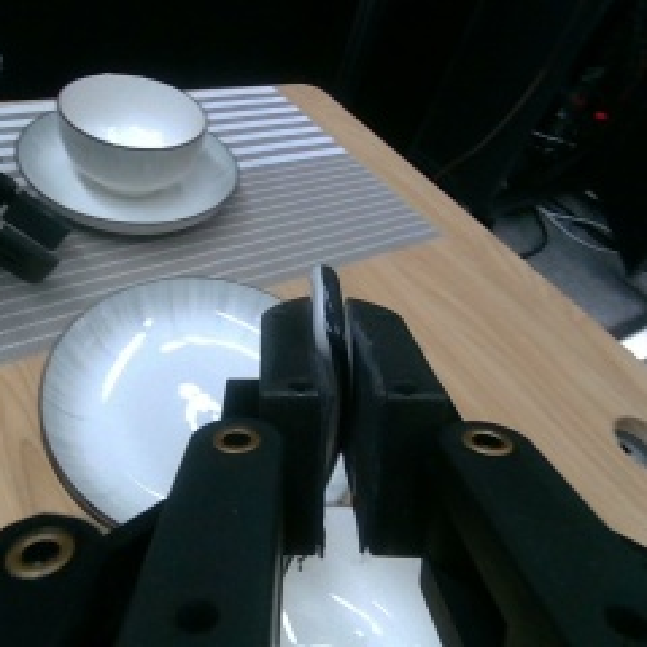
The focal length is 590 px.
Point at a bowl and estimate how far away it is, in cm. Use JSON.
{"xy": [133, 122], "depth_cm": 49.7}
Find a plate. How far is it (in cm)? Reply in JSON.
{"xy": [84, 206], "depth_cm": 45.8}
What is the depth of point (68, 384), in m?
0.321
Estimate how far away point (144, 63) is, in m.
1.506
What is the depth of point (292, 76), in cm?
175.9
